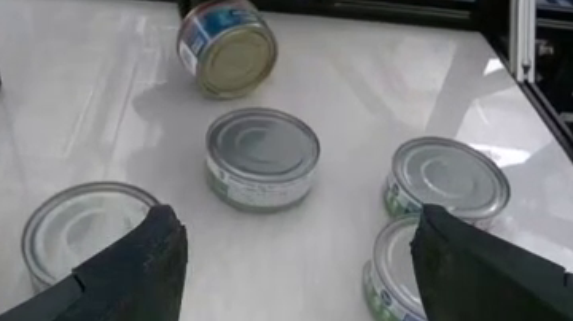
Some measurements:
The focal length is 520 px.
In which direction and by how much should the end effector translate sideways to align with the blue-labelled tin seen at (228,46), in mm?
30 to the left
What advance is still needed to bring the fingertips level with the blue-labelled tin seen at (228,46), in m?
0.339
